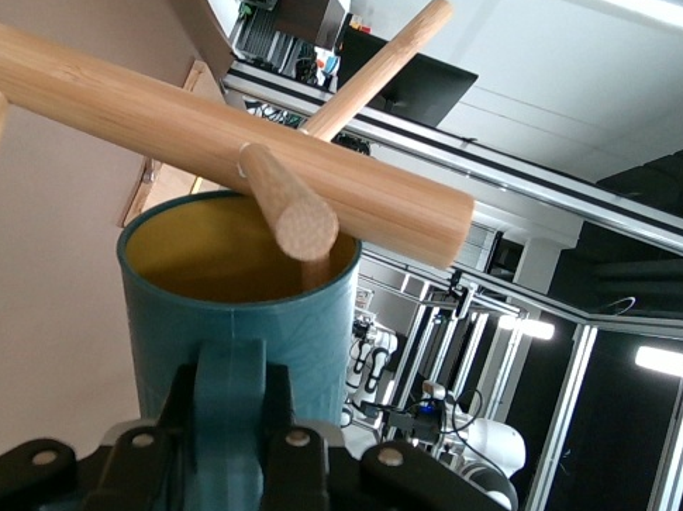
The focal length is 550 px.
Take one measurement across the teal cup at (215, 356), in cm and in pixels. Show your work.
Real size: about 6.4 cm
Edges: (135, 368), (350, 338)
Apparent size = sqrt((350 - 135)^2 + (368 - 338)^2) = 217 px
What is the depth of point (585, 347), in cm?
175.7
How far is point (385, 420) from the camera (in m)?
1.177
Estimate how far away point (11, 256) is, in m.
0.472
